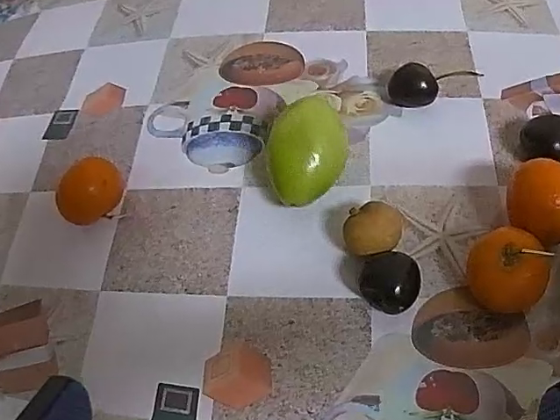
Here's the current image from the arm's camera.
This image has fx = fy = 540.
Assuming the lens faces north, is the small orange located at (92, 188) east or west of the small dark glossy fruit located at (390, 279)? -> west
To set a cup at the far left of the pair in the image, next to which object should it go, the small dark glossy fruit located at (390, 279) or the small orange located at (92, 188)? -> the small orange
